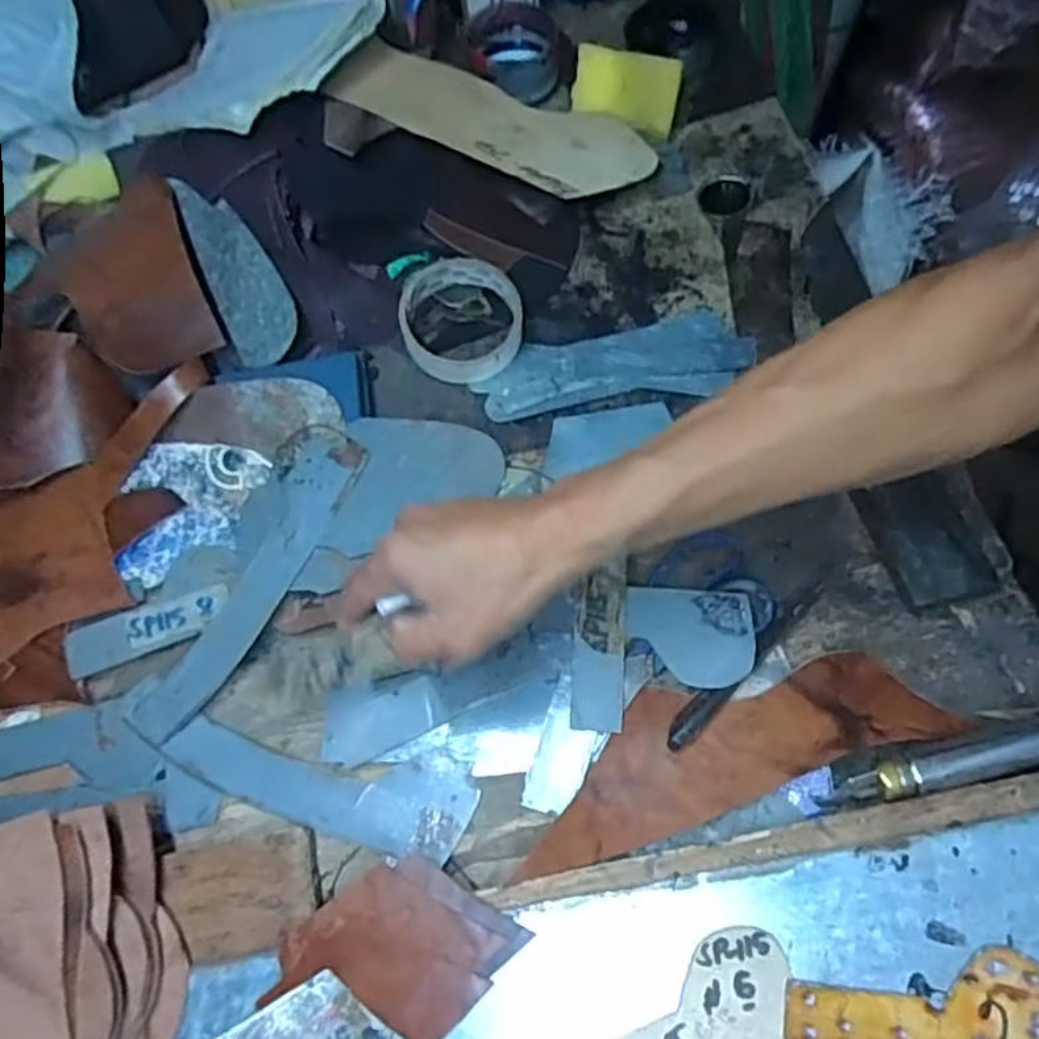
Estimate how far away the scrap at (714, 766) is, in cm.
43.5
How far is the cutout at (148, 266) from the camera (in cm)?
54.4
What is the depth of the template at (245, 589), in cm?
49.4
